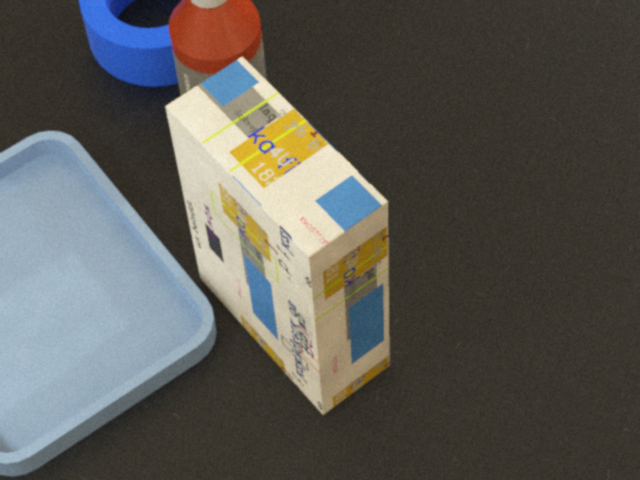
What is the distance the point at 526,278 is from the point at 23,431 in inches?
14.81

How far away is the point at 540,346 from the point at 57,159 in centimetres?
39.7

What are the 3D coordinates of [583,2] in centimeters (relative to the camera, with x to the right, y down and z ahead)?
(21.4, -19.3, 132.7)

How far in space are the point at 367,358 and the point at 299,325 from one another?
8.3 centimetres

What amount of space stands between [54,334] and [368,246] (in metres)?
0.291

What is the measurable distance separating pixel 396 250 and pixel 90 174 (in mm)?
238

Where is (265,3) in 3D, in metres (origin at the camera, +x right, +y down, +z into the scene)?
(-0.045, -0.194, 1.340)

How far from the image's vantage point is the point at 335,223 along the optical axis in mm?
972

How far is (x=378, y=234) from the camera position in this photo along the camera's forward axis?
100.2 cm

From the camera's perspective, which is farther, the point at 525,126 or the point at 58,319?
the point at 525,126

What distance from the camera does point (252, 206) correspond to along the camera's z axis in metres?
0.995

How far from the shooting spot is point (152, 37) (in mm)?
1265

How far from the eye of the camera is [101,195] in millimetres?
1244

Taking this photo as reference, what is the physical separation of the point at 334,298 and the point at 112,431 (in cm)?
21.8

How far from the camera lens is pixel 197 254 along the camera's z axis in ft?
3.843

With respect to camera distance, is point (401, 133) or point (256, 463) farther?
point (401, 133)

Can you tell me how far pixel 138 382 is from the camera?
113.8cm

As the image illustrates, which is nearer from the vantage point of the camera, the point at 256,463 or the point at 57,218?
the point at 256,463

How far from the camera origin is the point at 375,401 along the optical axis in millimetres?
1147

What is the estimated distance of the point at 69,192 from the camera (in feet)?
4.090

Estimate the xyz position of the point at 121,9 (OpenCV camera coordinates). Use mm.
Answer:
(-163, -189, 1341)
